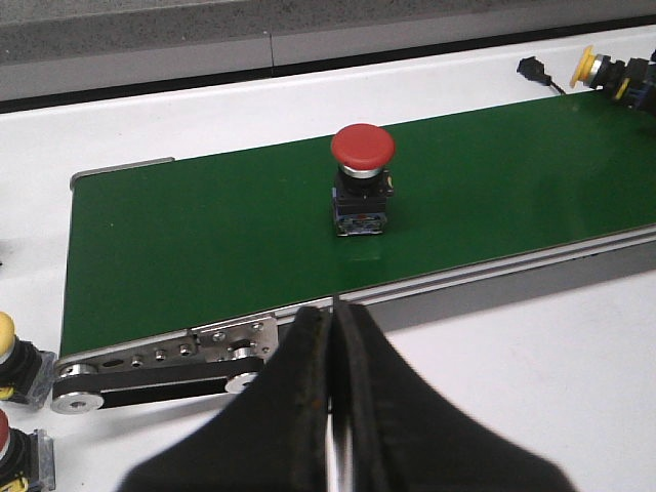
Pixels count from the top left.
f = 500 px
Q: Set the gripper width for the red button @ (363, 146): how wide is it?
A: 0.037 m.
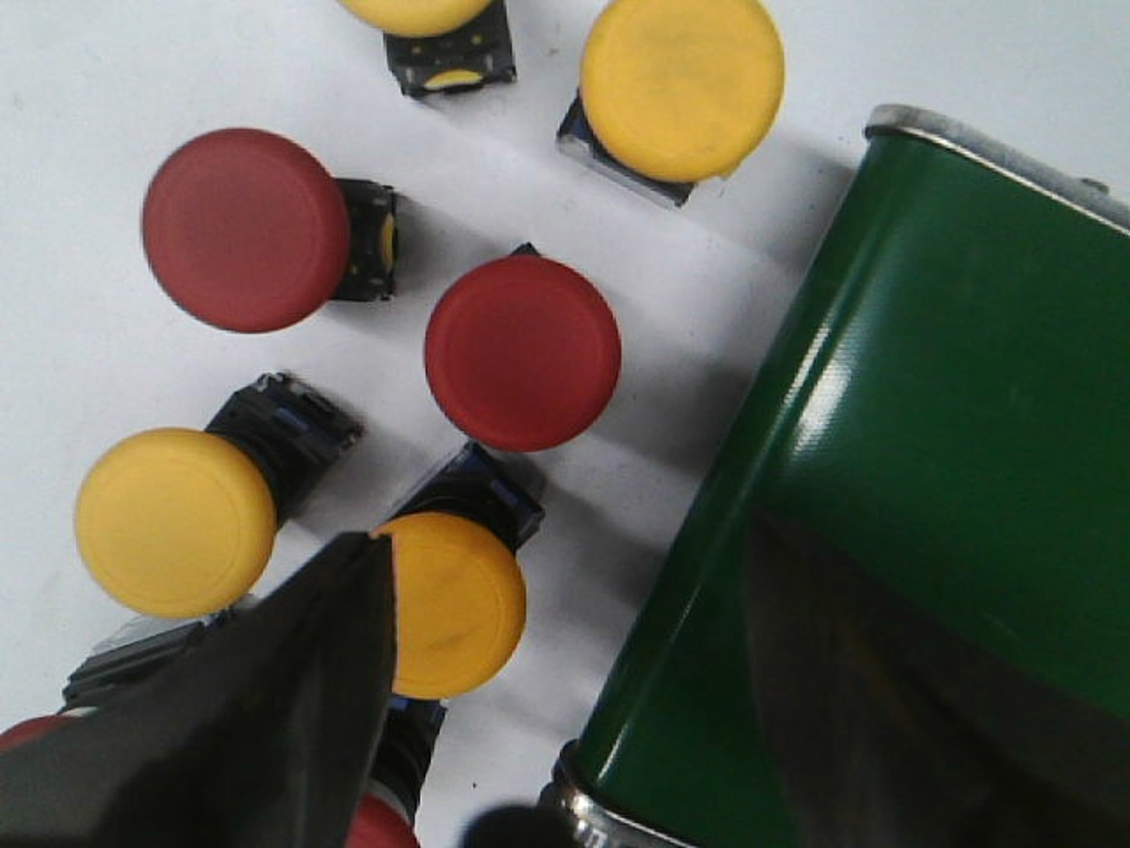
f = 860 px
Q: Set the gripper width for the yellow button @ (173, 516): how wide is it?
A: 0.037 m.
